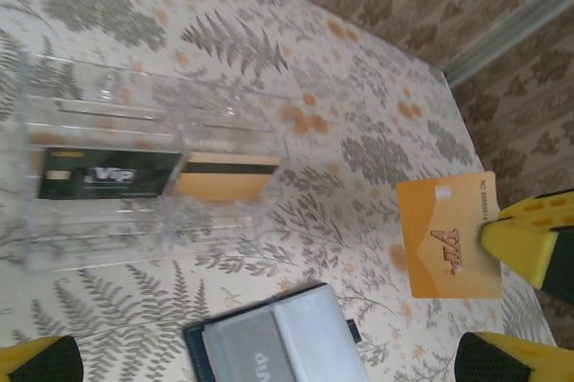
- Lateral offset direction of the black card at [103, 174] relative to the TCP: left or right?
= left
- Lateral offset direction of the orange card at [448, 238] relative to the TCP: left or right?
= right
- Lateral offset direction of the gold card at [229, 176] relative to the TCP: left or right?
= left
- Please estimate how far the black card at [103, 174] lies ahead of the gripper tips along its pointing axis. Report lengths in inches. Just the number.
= 6.8
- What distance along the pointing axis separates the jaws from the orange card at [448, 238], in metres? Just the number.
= 0.138
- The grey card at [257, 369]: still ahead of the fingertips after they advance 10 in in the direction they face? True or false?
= False
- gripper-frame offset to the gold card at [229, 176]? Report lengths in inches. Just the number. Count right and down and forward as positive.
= (-1.1, 1.6, 8.9)
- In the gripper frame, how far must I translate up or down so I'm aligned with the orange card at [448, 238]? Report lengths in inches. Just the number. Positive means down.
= 1.9
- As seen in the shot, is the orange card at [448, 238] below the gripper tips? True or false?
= False
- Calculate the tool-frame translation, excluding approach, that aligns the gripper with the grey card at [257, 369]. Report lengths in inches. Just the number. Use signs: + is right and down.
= (-0.2, 6.9)
